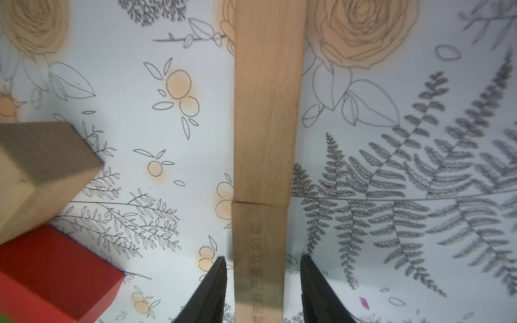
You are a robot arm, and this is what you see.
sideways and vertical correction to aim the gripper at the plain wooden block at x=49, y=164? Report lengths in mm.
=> Left by 94mm, up by 52mm
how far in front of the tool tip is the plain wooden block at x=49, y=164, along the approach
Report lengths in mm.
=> About 8mm
